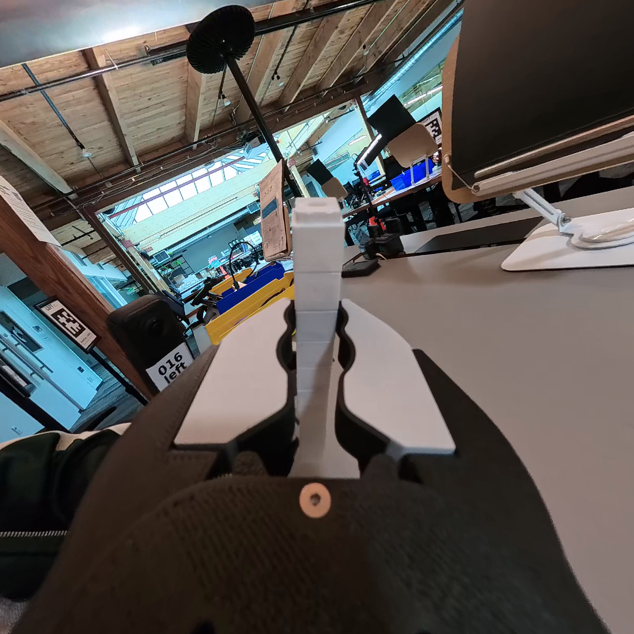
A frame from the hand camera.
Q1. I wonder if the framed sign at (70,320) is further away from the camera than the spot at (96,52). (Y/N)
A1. N

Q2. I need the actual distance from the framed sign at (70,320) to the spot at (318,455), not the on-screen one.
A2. 175.4 centimetres

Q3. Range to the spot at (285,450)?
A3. 24.3 centimetres

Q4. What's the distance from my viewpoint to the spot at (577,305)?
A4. 29.6 centimetres

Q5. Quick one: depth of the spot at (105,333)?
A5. 159.8 centimetres

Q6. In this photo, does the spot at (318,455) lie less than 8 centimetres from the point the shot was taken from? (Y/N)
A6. N

